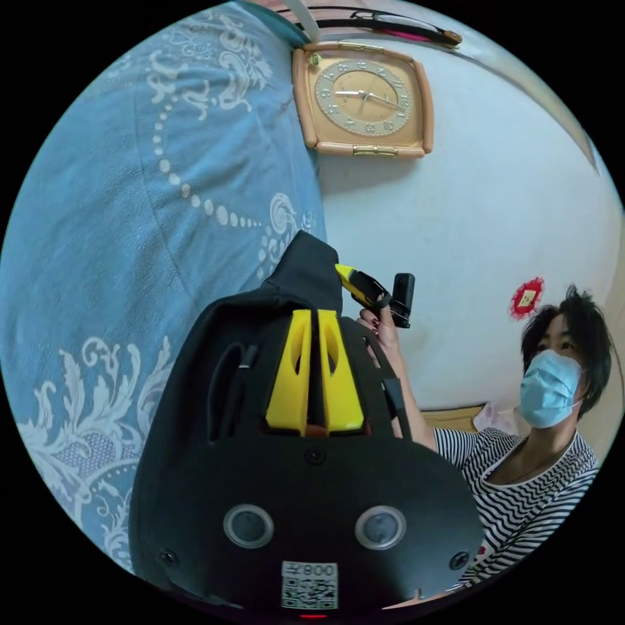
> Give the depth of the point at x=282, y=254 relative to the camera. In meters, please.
Maybe 0.297 m.
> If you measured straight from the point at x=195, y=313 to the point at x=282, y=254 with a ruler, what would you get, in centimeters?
About 19.2 cm.
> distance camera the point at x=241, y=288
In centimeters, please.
20.3 cm from the camera.
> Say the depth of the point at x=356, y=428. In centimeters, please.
About 6.1 cm.
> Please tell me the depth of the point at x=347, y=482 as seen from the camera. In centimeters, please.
Roughly 4.0 cm.
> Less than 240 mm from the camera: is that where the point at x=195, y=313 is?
Yes
